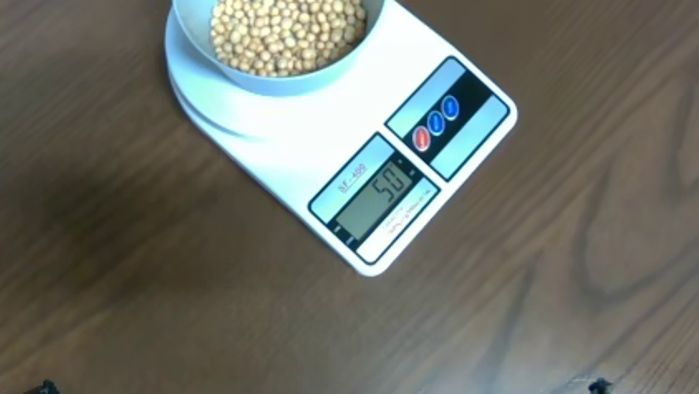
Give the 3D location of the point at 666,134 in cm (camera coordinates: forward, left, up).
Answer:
(38.0, -21.8, 4.2)

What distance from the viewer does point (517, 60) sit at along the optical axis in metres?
0.39

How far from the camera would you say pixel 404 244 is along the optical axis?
33.6 cm

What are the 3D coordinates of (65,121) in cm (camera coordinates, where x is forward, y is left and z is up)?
(36.7, 19.6, 5.2)

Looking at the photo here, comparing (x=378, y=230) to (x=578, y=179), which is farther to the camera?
(x=578, y=179)

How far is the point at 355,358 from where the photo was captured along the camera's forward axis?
12.93 inches

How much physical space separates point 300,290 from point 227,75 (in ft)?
0.45

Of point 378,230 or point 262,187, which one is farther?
point 262,187

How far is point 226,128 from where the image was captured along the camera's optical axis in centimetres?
33.1

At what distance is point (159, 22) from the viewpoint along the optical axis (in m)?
0.39

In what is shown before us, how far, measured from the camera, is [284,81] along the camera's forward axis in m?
0.29

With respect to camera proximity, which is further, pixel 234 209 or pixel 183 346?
pixel 234 209

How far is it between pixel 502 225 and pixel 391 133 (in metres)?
0.10

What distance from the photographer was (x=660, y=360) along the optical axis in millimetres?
335

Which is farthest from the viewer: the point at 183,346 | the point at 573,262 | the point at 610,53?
the point at 610,53

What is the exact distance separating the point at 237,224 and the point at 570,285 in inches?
8.62

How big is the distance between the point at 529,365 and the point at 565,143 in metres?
0.15

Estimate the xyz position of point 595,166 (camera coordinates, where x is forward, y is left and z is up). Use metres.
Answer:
(0.371, -0.166, 0.020)

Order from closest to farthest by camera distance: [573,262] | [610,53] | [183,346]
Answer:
[183,346] → [573,262] → [610,53]

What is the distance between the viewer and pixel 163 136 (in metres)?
0.37

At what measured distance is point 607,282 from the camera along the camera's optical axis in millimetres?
348

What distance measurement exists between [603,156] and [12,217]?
1.308ft
